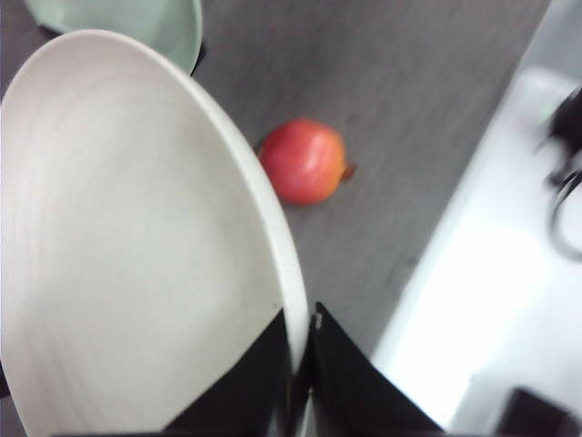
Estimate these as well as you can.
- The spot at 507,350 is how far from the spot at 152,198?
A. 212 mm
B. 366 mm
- B
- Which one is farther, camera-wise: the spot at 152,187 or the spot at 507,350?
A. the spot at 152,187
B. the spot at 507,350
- B
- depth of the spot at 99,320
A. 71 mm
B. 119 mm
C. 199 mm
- C
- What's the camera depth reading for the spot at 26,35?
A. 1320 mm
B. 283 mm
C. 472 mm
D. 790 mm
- C
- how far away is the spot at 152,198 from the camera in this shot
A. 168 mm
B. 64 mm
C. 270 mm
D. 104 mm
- A
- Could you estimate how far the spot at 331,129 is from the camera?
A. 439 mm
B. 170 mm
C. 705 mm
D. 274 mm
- A
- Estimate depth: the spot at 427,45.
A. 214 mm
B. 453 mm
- B
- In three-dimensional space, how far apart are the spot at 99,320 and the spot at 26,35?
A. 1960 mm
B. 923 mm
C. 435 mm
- C
